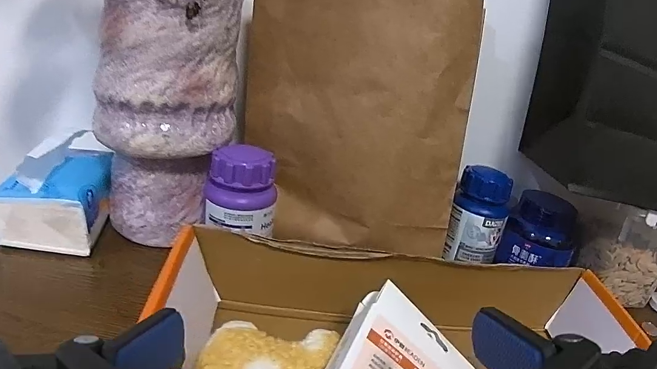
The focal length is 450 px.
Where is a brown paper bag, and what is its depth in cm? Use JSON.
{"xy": [360, 65], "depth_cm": 37.4}
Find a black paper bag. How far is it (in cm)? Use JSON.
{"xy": [653, 95], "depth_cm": 32.7}
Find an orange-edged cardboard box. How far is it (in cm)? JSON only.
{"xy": [293, 289], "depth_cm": 34.0}
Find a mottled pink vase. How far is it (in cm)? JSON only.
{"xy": [165, 86], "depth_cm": 33.0}
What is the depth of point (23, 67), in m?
0.452
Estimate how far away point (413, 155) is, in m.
0.396
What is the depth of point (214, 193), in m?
0.368
